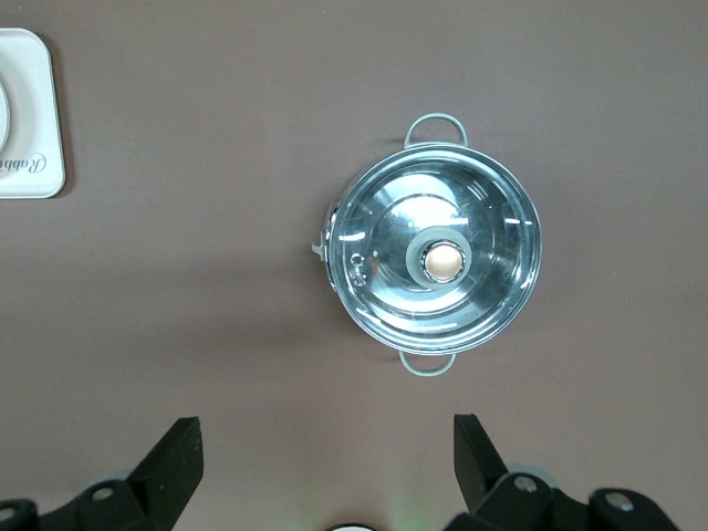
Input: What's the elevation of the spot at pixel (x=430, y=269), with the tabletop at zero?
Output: Its height is 18.7cm.
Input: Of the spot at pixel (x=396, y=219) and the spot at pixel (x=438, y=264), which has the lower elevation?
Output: It's the spot at pixel (x=396, y=219).
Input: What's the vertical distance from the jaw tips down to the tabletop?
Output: The tips are 46.3cm up.
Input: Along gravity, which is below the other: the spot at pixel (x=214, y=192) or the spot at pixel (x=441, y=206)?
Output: It's the spot at pixel (x=214, y=192).
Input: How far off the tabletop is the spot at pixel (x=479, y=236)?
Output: It's 5.0cm up.
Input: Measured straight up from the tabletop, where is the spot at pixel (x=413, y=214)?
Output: Its height is 3.9cm.
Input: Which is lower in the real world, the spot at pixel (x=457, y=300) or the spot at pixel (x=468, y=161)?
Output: It's the spot at pixel (x=457, y=300).
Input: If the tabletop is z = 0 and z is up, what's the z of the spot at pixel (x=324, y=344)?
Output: Its height is 0.0cm.
